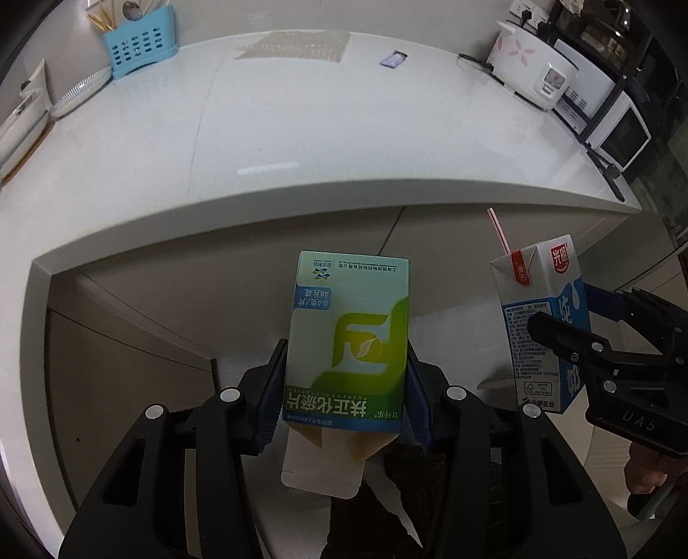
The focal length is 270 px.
(1) From the camera, how far is the point at (x=476, y=273), in centimetres?
Solution: approx. 61.4 cm
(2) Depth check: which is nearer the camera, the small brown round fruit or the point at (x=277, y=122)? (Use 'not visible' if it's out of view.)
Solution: not visible
(3) Estimate the distance between the camera and the white tabletop seen at (x=344, y=128). Give it in centimetres. (Use 'not visible' if it's out of view.)
Solution: approx. 22.0 cm
